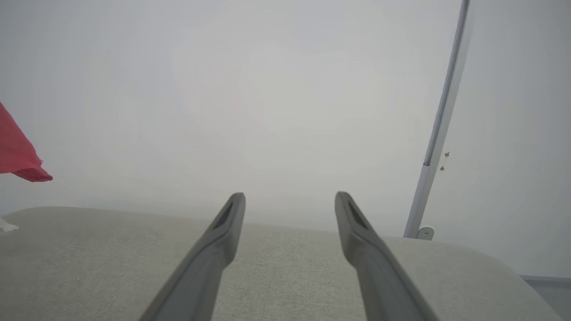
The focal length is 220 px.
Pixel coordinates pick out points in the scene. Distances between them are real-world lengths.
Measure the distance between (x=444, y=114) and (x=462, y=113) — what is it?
1.89 inches

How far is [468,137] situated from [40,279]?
2.960 ft

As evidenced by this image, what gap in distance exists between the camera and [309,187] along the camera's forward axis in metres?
0.572

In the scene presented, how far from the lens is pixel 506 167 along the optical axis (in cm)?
57.1

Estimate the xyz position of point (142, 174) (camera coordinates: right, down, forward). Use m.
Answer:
(-0.384, 0.038, 0.592)

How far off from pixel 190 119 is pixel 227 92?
114 mm

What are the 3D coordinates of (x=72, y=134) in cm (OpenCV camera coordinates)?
(-56.6, -6.9, 57.0)

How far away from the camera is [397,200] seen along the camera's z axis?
0.568 m

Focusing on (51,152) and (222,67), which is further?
(51,152)

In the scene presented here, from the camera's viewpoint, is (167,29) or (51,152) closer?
(167,29)

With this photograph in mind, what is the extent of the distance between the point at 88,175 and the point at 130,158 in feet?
0.500

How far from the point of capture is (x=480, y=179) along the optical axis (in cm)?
58.7

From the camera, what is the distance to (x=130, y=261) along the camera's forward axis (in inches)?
13.64

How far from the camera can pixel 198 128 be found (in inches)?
21.27

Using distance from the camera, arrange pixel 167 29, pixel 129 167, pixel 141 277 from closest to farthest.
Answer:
pixel 141 277 < pixel 167 29 < pixel 129 167

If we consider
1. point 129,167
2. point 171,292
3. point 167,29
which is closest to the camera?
point 171,292

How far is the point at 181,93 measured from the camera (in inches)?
20.30

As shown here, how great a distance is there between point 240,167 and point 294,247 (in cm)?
25.8

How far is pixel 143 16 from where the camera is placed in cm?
46.6

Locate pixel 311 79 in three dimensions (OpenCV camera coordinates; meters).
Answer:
(0.058, -0.178, 0.490)

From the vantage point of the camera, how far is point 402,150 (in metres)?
0.526

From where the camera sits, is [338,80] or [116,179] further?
[116,179]

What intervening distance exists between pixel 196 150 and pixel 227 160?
0.080m
